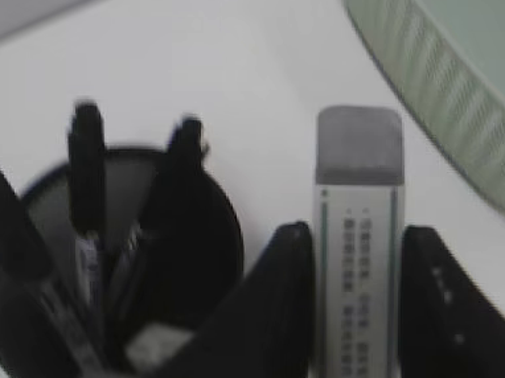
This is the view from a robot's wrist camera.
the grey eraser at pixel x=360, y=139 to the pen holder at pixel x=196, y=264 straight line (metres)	0.15
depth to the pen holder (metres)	0.24
